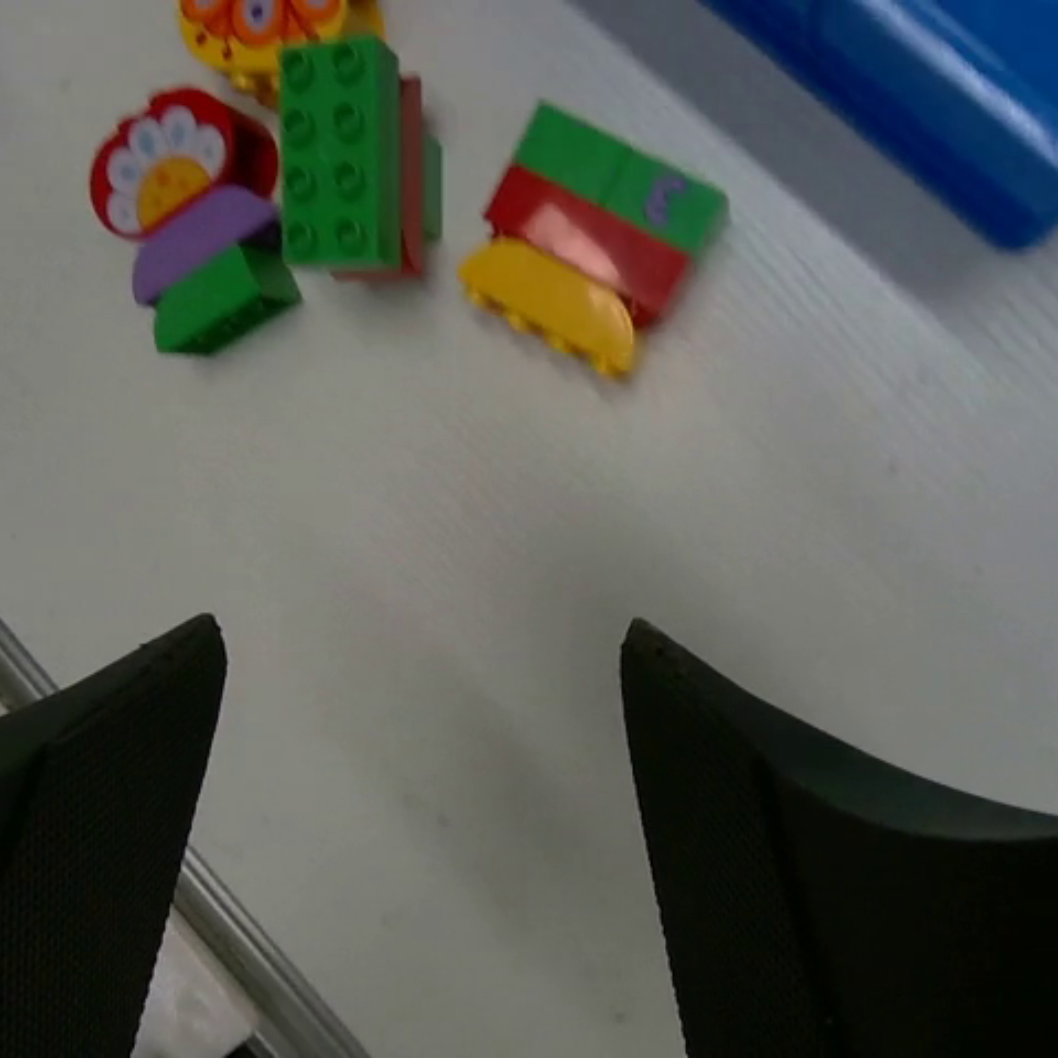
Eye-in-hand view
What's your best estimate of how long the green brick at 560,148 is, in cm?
I'd say 3.1 cm.
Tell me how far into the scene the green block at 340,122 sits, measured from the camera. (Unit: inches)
The camera is 9.8 in from the green block at 340,122.
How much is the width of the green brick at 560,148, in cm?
I'd say 1.9 cm.
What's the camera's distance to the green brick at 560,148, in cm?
About 25.7 cm.
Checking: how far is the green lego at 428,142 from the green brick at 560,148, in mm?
About 54 mm apart.
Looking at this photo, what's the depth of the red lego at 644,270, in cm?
It's about 25.4 cm away.
